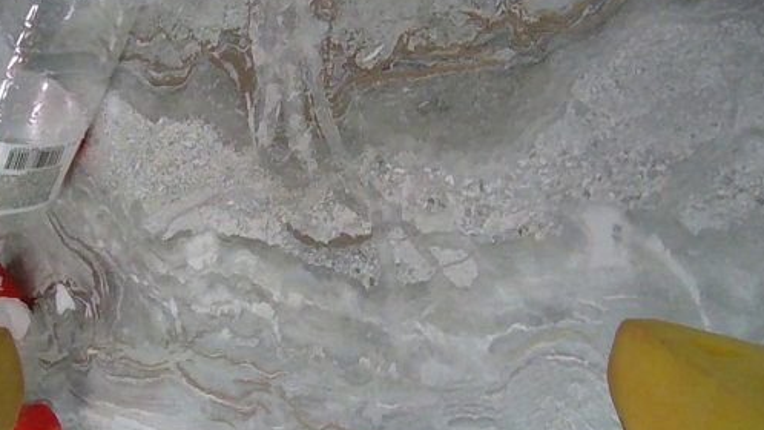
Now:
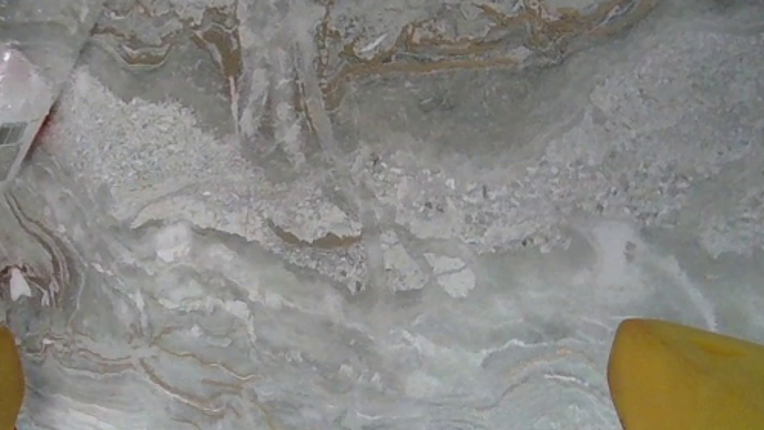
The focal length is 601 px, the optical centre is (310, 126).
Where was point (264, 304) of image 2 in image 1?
[287, 304]
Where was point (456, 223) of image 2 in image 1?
[457, 216]
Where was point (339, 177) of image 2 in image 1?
[349, 180]
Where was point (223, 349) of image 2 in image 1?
[251, 349]
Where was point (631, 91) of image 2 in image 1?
[608, 83]
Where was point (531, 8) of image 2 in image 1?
[513, 12]
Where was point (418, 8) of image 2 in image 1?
[410, 18]
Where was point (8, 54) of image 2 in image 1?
[45, 84]
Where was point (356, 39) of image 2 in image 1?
[357, 50]
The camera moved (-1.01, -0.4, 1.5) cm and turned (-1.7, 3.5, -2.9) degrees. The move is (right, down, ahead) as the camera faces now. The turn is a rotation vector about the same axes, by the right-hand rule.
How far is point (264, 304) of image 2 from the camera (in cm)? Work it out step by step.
In image 1: (287, 304)
Lens distortion: small
With the camera's turn undone = (287, 304) rotated by (1.7, -3.5, 2.9) degrees = (242, 283)
Parallax in x = 242 - 264 = -22 px
Pixels from centre = 242 - 310 = -68 px
Depth = (focal length × move right - pixels from centre × move ahead) / parallax = (601 × (-1.01) - (-68) × 1.5) / (-22) = (-607.01 - (-102)) / (-22) = -505.01 / (-22) = 23.0 cm
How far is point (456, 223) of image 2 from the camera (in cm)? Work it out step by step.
In image 1: (457, 216)
Lens distortion: small
With the camera's turn undone = (457, 216) rotated by (1.7, -3.5, 2.9) degrees = (414, 203)
Parallax in x = 414 - 456 = -42 px
Pixels from centre = 414 - 310 = 104 px
Depth = (focal length × move right - pixels from centre × move ahead) / parallax = (601 × (-1.01) - 104 × 1.5) / (-42) = (-607.01 - 156) / (-42) = -763.01 / (-42) = 18.2 cm
